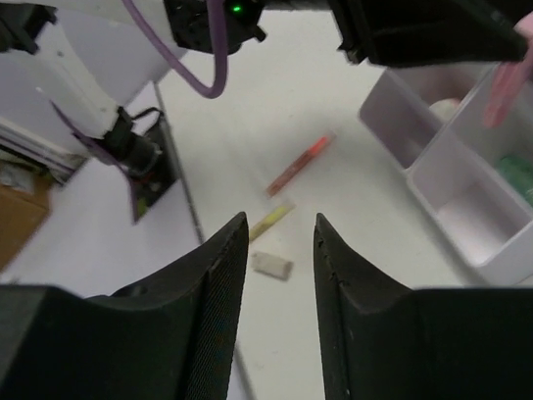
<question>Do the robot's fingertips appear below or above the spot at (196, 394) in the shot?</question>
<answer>Above.</answer>
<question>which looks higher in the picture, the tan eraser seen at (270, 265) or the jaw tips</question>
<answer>The jaw tips.</answer>
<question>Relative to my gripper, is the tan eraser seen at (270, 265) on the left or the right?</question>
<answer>Left.</answer>
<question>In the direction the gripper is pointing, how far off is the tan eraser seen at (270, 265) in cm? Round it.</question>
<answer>12 centimeters.</answer>
